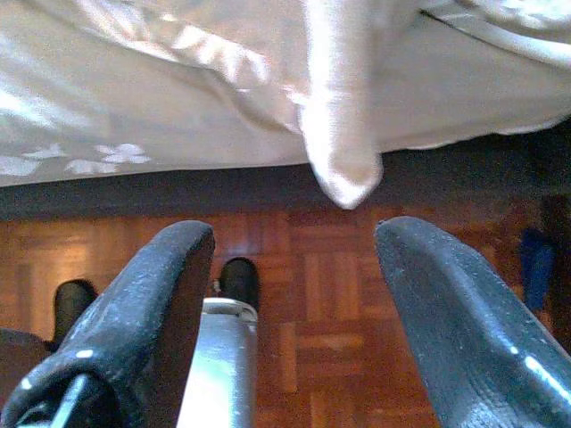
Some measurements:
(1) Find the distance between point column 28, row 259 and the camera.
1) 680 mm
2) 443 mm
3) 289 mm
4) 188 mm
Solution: 1
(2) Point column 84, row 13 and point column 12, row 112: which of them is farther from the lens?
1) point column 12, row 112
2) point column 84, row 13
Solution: 1
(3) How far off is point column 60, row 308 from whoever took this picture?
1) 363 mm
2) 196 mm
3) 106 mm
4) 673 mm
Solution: 4
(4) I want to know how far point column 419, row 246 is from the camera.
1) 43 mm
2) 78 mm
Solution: 2
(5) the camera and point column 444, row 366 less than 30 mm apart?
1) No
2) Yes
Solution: 1
